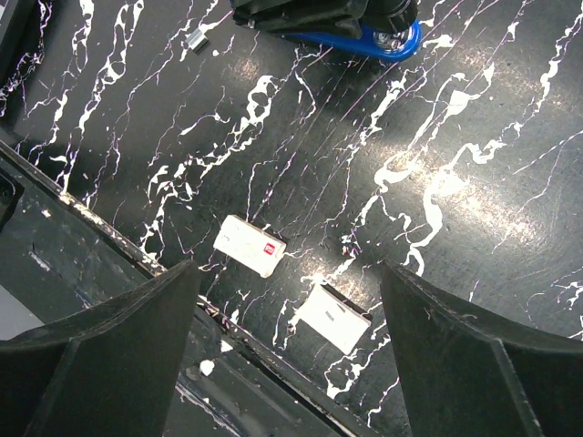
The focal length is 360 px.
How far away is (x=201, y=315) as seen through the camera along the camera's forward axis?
334mm

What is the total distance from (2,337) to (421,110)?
19.48 inches

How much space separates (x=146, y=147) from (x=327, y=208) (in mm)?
185

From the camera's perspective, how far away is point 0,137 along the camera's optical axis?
392 mm

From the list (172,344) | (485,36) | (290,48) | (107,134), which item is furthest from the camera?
(107,134)

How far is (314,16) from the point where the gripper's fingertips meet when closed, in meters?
0.15

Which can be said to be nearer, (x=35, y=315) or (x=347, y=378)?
(x=347, y=378)

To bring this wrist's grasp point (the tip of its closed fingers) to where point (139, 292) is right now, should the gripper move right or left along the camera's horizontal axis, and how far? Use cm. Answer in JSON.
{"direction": "left", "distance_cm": 4.3}

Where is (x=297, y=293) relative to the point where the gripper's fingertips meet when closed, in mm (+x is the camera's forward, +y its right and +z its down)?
(157, 6, 41)

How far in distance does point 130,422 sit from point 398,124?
26.2 centimetres

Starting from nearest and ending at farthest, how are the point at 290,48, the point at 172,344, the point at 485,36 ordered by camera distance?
1. the point at 172,344
2. the point at 485,36
3. the point at 290,48

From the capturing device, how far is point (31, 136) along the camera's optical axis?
380 millimetres

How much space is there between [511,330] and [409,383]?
1.82 inches

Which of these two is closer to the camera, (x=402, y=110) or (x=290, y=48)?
(x=402, y=110)

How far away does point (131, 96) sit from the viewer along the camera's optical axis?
346 mm

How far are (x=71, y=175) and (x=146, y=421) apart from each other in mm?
345

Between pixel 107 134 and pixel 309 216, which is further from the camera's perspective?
pixel 107 134

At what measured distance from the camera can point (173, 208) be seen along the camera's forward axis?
1.103 ft

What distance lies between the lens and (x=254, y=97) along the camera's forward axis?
31.2 cm

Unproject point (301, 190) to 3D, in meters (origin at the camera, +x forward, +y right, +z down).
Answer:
(0.303, 0.008, -0.027)

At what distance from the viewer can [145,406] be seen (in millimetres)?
97

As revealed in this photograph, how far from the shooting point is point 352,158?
291mm

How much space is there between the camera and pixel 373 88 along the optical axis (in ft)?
0.94

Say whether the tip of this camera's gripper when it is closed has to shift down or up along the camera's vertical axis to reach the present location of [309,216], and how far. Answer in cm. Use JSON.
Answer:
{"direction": "up", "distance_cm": 2.5}

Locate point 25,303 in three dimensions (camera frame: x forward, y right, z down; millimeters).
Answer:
(389, -293, 90)

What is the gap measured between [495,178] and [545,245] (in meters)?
0.06

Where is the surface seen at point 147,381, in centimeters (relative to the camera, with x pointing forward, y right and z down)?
(9.8, -4.0, 4.4)
